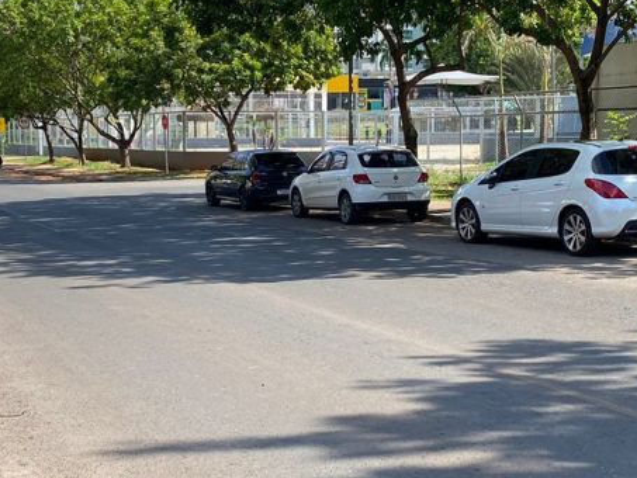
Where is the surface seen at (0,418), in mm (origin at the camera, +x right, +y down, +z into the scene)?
(-2016, 1137, 8023)

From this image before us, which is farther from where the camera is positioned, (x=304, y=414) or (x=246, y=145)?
(x=246, y=145)

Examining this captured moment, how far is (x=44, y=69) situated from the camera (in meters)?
59.5

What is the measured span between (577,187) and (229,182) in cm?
1378

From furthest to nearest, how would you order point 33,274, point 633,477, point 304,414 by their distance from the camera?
point 33,274
point 304,414
point 633,477

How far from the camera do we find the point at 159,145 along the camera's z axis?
62789 millimetres

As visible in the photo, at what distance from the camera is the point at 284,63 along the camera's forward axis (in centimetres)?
4748

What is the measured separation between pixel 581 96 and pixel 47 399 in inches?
681

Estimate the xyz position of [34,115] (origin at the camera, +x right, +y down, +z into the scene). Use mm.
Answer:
(-16618, -7198, 74073)

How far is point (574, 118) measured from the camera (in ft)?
136

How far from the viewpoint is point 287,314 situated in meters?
12.1

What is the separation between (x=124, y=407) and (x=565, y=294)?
245 inches

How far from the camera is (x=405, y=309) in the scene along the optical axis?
479 inches

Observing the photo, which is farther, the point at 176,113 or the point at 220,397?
the point at 176,113

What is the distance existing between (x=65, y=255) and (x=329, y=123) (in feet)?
120

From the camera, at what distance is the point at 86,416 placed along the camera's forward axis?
796cm

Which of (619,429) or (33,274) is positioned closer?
(619,429)

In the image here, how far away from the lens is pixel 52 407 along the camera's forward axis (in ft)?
27.2

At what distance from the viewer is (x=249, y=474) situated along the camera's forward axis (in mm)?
6474

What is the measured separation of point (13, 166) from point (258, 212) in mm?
47174

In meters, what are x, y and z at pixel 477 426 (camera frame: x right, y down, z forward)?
(0.93, 1.09, 7.35)

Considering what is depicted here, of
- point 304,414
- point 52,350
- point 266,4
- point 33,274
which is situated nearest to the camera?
point 304,414

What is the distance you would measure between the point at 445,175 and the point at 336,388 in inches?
1238
